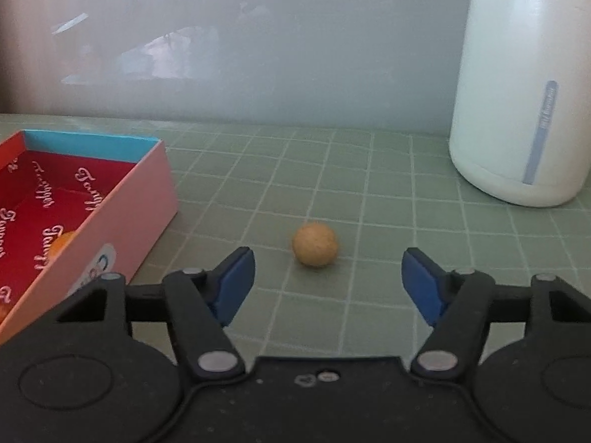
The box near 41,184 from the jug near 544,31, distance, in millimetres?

Roughly 419 millimetres

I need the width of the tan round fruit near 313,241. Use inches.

Roughly 1.0 inches

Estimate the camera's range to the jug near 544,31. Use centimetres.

Roughly 19.8 centimetres

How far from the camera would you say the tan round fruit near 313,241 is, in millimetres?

Roughly 206 millimetres

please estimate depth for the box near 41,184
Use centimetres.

Roughly 26.7 centimetres

